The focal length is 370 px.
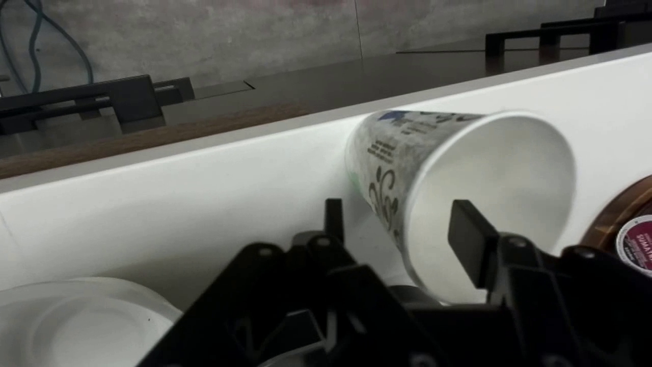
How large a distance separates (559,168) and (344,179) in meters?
0.132

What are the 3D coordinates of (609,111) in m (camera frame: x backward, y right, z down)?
(-0.312, 0.234, -0.061)

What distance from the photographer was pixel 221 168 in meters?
0.238

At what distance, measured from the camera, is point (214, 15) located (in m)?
0.983

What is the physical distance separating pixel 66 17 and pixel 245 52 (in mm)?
420

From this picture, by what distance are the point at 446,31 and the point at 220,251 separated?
1.184m

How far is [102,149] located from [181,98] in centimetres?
56.0

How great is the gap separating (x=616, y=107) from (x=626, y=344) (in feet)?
0.933

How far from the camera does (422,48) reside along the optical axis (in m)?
1.083

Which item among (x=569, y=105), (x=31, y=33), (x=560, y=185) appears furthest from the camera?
(x=31, y=33)

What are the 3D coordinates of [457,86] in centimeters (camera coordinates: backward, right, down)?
(-28.3, 9.7, -7.4)

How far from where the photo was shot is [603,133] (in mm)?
318

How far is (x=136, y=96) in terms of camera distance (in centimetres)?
31.2

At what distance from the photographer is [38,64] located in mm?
909

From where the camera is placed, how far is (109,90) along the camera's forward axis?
0.304 m

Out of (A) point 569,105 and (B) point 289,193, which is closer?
(B) point 289,193

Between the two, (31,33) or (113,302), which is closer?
(113,302)

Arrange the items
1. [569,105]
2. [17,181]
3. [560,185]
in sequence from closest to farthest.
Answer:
[560,185]
[17,181]
[569,105]

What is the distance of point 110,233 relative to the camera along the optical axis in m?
0.229

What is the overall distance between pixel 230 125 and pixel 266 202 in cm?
6.6

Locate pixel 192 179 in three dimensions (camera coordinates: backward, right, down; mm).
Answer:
(-234, -86, -4)

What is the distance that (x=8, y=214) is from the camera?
0.209 meters

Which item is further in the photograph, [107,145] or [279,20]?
[279,20]
